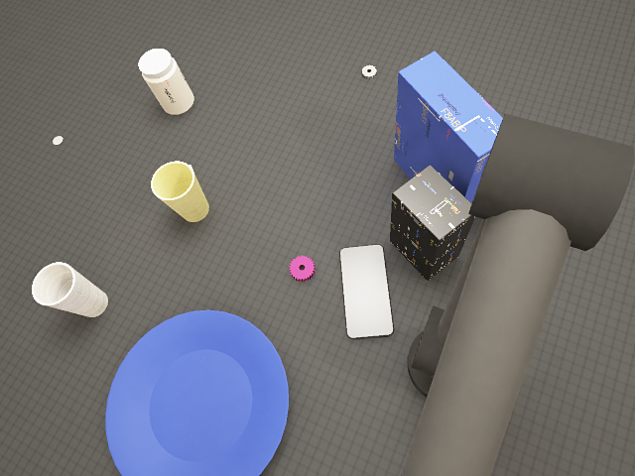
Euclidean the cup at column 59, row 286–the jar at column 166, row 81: 0.388 metres
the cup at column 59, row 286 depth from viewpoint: 0.734 metres
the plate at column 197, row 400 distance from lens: 0.701 metres
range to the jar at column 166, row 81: 0.839 metres
